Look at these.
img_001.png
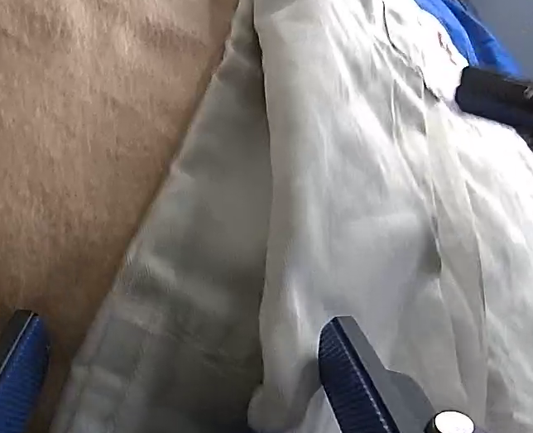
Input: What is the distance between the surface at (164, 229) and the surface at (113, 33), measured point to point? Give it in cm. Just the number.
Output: 7.9
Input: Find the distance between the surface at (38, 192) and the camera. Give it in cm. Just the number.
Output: 12.2
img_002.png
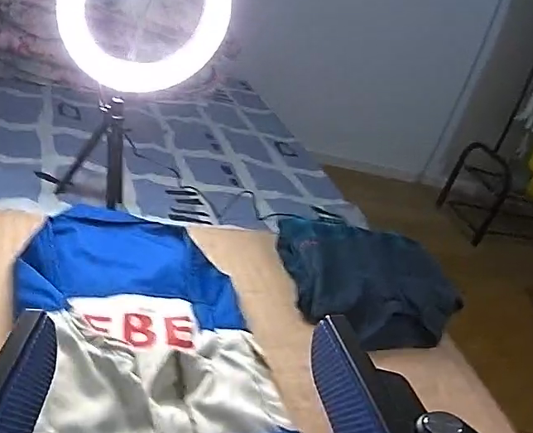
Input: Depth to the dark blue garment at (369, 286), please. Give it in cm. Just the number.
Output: 81.3
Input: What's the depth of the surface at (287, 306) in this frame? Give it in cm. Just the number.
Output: 79.6
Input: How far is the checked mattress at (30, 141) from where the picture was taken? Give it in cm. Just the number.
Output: 93.0
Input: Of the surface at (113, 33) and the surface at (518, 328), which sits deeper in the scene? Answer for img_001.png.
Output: surface at (518, 328)
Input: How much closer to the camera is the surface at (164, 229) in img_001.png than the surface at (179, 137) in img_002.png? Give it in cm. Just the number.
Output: 107.6
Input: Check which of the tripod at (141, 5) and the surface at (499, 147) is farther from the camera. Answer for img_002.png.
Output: surface at (499, 147)
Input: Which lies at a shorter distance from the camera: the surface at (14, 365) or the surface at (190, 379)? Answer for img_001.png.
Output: surface at (14, 365)
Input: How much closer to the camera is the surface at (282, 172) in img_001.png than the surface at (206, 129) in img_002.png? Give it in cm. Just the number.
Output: 116.1
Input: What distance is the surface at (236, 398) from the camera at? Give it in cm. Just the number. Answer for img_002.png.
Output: 57.4
